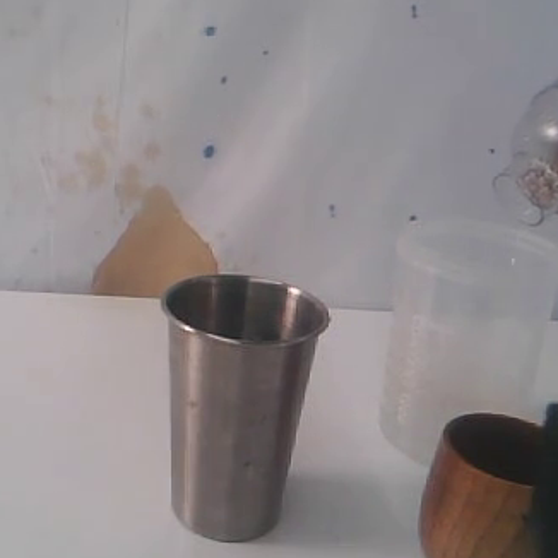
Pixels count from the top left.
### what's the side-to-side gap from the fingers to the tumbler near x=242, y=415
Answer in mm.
right: 25 mm

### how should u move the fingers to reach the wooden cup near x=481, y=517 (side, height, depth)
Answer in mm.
right: 133 mm, down: 192 mm, forward: 216 mm

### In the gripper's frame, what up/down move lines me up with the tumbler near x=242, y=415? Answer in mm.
down: 162 mm

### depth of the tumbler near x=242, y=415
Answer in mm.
approximately 414 mm

